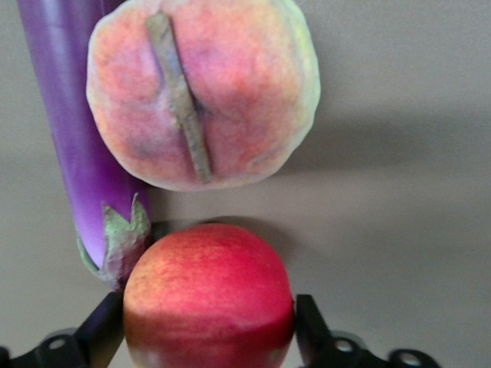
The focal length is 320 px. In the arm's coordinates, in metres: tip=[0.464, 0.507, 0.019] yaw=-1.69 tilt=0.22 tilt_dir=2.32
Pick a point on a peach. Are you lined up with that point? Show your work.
Peach: at (245, 49)
Going straight down, the gripper lands at: (213, 303)
Offset right in the picture ≈ 0.022 m
Offset up in the picture ≈ 0.114 m
Picture right, in the arm's axes = (cos(yaw), sin(yaw)) = (cos(-1.69), sin(-1.69)) = (-0.119, -0.993)
Picture up, in the arm's axes = (-sin(yaw), cos(yaw)) = (0.993, -0.119)
Move = offset right × picture right + offset up × picture up = 0.022 × (-0.119, -0.993) + 0.114 × (0.993, -0.119) = (0.111, -0.035) m
Target = tip + move = (0.464, 0.507) + (0.111, -0.035) = (0.575, 0.472) m
Distance to move = √(0.111² + (-0.035)²) = 0.116 m
Lined up (within 0.02 m)? 0.116 ≥ 0.02, so no
